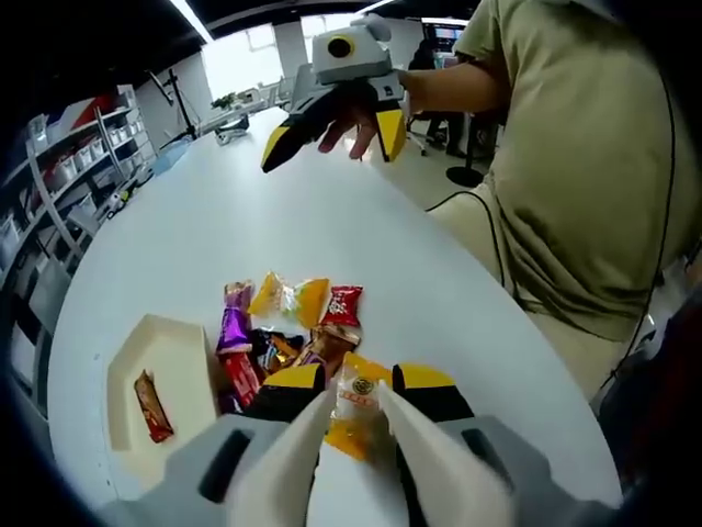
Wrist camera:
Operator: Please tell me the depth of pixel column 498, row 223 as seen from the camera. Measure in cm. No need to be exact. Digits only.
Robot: 31
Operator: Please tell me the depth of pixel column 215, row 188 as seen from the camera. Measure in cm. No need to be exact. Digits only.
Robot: 45
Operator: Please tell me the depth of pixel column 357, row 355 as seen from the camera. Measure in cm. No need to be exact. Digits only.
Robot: 17
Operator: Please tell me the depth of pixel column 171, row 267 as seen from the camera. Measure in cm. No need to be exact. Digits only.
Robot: 28
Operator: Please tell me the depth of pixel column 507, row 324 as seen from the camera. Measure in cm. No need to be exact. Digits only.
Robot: 17
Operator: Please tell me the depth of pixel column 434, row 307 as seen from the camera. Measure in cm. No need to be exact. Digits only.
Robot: 20
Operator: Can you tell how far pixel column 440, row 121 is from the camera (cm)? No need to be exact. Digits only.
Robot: 217
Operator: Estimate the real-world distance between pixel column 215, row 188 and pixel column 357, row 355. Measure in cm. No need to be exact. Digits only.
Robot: 49
